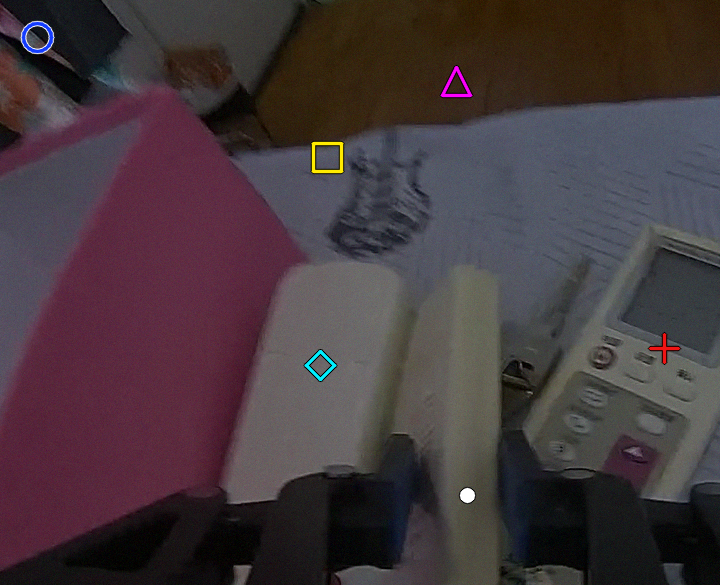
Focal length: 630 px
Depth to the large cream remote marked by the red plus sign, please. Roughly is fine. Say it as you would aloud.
Seventeen centimetres.
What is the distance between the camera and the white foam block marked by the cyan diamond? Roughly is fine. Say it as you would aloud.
Twenty-one centimetres.
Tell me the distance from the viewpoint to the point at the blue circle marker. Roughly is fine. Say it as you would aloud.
Ninety-two centimetres.
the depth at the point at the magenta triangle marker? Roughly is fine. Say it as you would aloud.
One hundred fifty-nine centimetres.
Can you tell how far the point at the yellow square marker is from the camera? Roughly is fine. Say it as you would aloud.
Thirty-three centimetres.
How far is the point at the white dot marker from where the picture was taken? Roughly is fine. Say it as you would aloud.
Twelve centimetres.
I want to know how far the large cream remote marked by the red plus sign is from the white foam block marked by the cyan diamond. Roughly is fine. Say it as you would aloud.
Eleven centimetres.
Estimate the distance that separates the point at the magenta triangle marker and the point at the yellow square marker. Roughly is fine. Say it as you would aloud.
One hundred thirty-eight centimetres.
